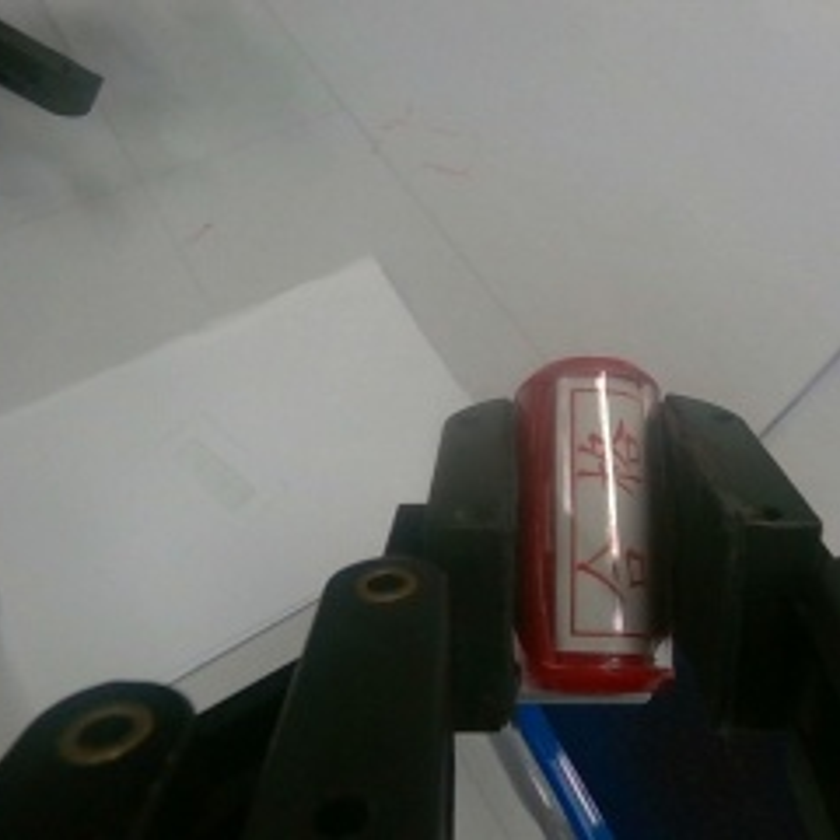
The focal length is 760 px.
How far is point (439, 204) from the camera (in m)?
0.309
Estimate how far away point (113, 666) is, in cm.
20.9
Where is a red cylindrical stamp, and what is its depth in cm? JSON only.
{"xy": [586, 400], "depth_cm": 10.2}
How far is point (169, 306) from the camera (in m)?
0.276
